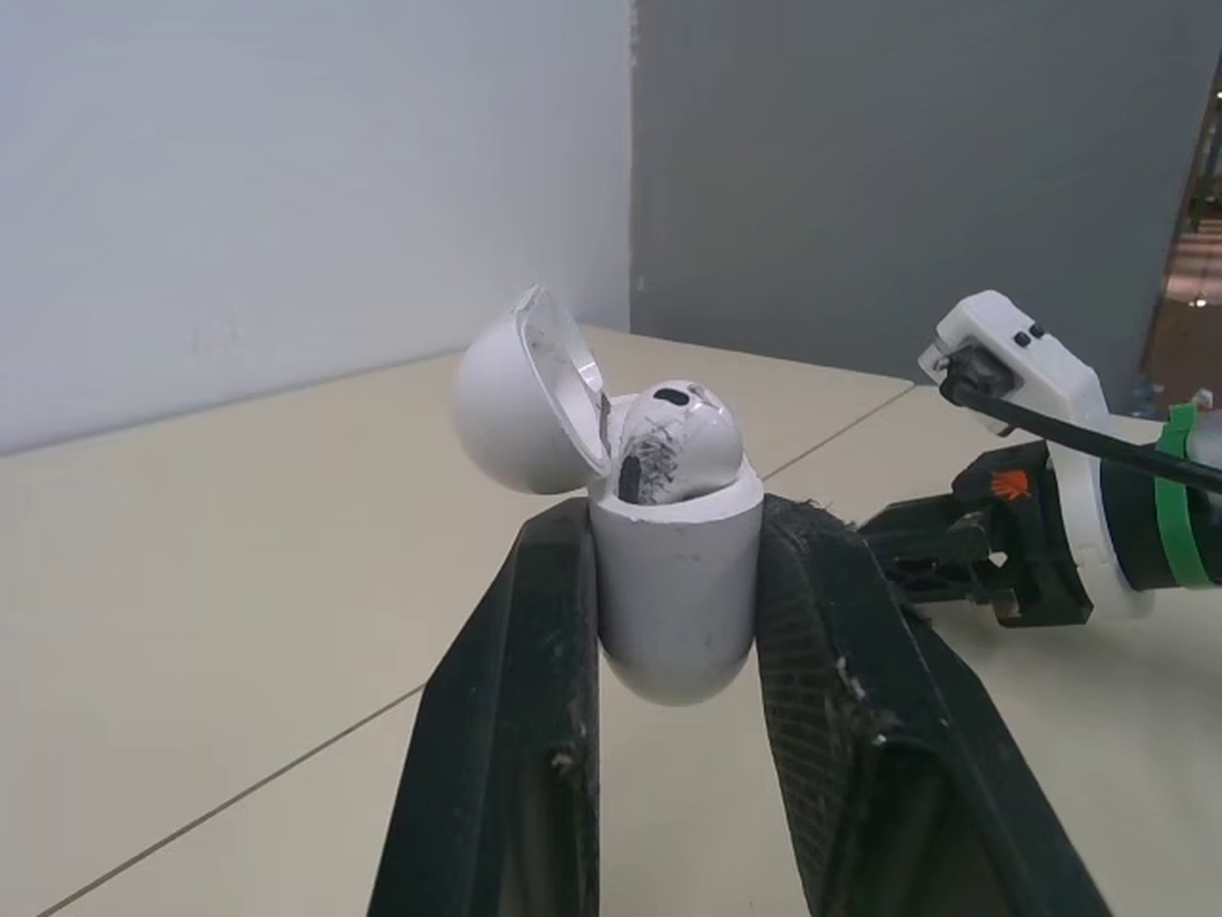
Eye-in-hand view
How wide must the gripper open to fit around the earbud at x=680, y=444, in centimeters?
about 1.3 centimetres
